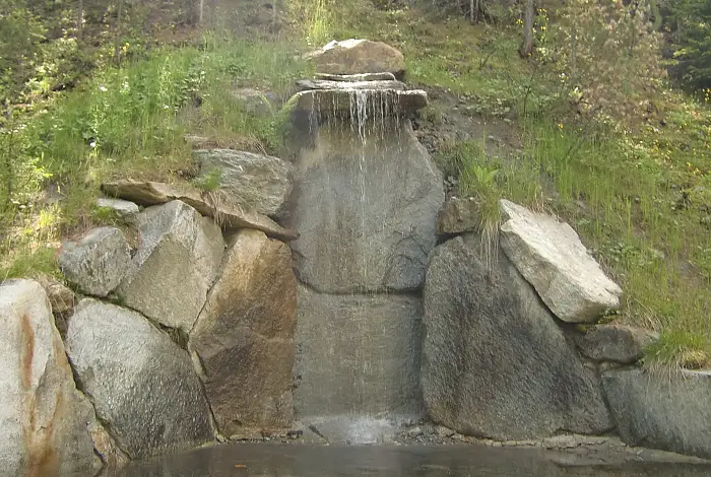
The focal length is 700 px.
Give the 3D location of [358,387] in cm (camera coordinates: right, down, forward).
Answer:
(3, 153, 724)

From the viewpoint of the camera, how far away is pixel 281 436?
6703mm

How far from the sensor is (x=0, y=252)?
533cm

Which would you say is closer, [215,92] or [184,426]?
[184,426]

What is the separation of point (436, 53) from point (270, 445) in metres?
8.02

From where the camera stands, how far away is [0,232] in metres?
5.48

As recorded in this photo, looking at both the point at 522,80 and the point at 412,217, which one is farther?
the point at 522,80

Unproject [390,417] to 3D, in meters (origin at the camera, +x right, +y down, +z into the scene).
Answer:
(0.35, 1.80, 7.06)

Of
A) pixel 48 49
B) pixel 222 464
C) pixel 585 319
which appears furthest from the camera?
pixel 48 49

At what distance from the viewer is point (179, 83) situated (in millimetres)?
8203

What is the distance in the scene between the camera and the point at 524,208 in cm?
727

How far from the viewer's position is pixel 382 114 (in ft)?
25.4

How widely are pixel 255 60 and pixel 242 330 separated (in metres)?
4.00

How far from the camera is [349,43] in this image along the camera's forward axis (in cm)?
979

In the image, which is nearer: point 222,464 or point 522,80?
point 222,464

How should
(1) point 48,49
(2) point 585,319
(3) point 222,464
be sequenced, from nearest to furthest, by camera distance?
(3) point 222,464 < (2) point 585,319 < (1) point 48,49

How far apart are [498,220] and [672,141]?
4348 millimetres

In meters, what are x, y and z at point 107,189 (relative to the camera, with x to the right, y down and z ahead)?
(-2.21, -0.44, 6.27)

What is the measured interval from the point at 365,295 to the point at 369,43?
3.95 m

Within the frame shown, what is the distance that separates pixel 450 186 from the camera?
7840 millimetres

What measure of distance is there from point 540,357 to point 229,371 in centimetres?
286

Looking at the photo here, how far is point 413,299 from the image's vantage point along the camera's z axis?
24.6 feet

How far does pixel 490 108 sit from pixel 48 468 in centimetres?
689
